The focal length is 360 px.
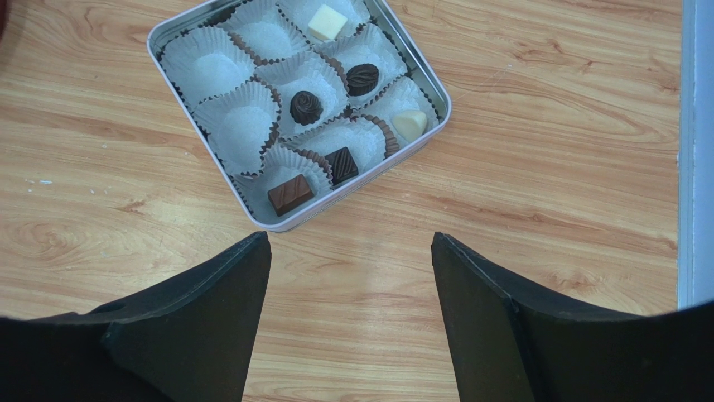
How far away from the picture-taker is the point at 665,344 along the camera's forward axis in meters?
0.039

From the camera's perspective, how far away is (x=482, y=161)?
1.121 ft

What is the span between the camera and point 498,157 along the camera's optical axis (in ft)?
1.128

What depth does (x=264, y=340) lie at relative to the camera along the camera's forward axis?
0.298 m

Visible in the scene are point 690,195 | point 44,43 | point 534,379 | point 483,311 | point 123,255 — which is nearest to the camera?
point 534,379

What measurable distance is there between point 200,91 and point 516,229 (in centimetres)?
30.8

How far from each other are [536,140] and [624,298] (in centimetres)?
16.9

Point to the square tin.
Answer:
(276,219)

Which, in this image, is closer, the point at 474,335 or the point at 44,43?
the point at 474,335

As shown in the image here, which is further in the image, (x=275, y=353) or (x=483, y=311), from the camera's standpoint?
(x=275, y=353)

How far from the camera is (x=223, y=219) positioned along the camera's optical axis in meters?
0.310

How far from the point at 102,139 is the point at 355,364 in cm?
29.2

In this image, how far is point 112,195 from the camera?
30.4cm

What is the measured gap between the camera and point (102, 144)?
1.015ft

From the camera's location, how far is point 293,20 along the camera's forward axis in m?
0.319

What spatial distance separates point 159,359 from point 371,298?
0.256 m

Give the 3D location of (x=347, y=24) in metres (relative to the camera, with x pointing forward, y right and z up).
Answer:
(0.326, -0.004, 0.159)

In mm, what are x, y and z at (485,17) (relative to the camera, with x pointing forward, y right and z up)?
(366, 137, 186)
